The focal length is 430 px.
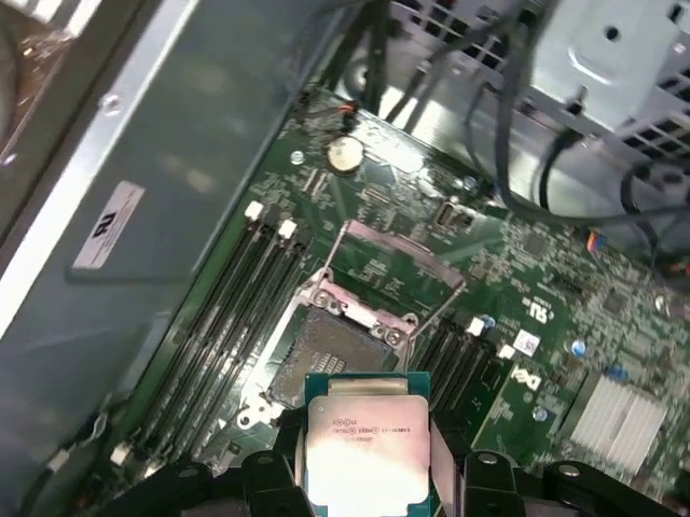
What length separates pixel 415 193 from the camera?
0.828ft

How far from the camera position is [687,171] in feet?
0.83

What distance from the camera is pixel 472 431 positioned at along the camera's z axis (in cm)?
22.0

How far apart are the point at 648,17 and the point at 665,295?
16.2 cm

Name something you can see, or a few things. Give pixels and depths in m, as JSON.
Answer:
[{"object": "socket", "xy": [325, 357], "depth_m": 0.242}, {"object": "load plate", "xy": [394, 253], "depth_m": 0.251}]

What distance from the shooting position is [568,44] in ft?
0.56

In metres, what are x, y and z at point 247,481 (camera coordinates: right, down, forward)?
(-0.022, 0.048, 0.094)

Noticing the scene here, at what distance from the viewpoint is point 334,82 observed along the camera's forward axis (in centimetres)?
26.9

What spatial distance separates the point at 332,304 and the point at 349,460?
0.357 ft

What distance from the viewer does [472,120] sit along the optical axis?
10.60 inches

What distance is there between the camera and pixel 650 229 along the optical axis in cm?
24.9

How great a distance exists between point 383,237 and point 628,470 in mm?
197

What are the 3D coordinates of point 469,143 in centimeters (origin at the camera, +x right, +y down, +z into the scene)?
(7.9, -7.6, 26.9)

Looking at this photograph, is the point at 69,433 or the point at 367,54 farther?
the point at 367,54

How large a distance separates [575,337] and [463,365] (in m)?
0.07

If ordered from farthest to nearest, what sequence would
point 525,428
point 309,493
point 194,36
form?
1. point 525,428
2. point 309,493
3. point 194,36

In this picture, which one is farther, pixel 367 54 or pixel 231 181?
pixel 367 54

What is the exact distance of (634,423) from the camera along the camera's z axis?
0.24 m
